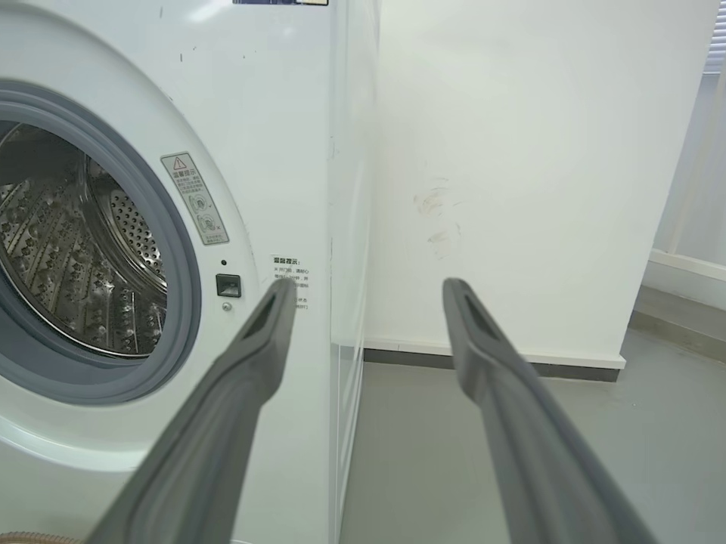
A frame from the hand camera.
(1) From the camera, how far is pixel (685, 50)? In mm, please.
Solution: approximately 716 millimeters
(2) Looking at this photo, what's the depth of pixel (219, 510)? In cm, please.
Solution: approximately 6.0 centimeters
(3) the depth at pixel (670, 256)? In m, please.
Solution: approximately 1.354 meters
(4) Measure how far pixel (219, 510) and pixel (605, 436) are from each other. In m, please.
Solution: approximately 1.010 meters
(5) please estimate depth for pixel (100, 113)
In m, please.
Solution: approximately 0.305 meters
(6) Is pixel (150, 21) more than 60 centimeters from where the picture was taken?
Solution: nope
